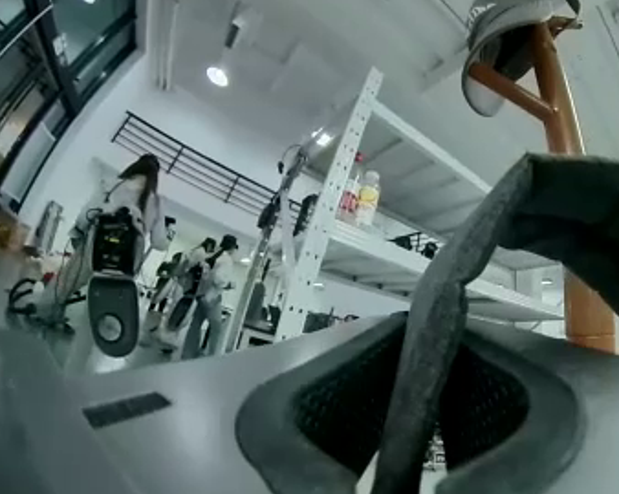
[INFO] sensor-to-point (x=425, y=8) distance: 1.100m.
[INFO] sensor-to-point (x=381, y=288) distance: 1.383m.
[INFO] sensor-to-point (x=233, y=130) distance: 5.438m.
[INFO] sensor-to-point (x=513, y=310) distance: 1.141m.
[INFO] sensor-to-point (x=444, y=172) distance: 0.969m.
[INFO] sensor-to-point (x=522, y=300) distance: 0.973m.
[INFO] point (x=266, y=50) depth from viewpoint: 3.696m.
